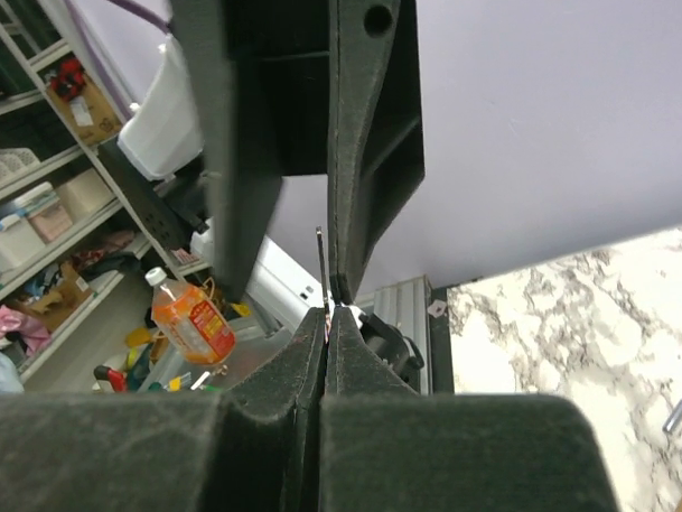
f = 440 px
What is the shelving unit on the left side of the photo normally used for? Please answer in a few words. Storing boxes and other items
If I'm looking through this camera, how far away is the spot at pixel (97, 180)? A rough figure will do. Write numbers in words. two hundred forty-three centimetres
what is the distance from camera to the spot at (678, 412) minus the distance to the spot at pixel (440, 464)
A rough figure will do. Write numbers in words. thirty-three centimetres
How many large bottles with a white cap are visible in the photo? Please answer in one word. One
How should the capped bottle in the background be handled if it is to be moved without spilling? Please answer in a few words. Keep it upright, cap closed
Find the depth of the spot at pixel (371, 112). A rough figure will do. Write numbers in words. thirteen centimetres
